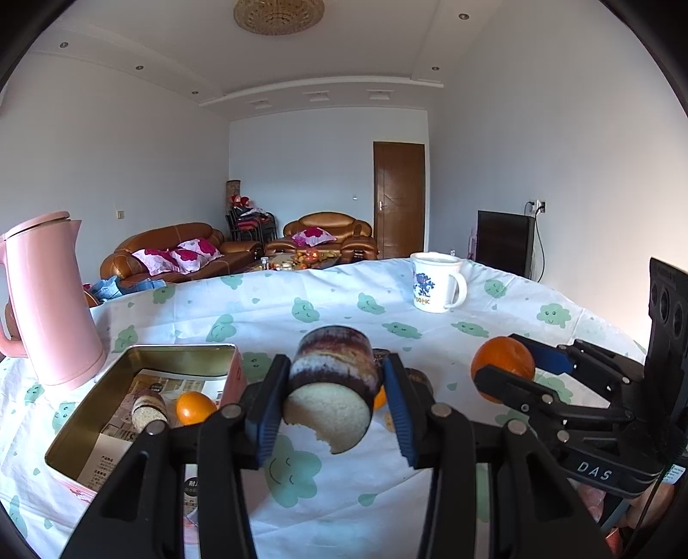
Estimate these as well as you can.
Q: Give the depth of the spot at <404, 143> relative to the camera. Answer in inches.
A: It's roughly 151.9 in from the lens.
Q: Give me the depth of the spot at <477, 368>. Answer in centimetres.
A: The spot at <477, 368> sits about 14.2 cm away.
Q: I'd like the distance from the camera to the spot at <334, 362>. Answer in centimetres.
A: Around 9.9 cm.
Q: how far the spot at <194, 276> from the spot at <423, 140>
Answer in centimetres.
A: It's about 409.6 cm.
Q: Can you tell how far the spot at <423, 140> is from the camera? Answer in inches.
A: Roughly 149.6 in from the viewpoint.
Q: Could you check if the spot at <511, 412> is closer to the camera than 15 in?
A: yes
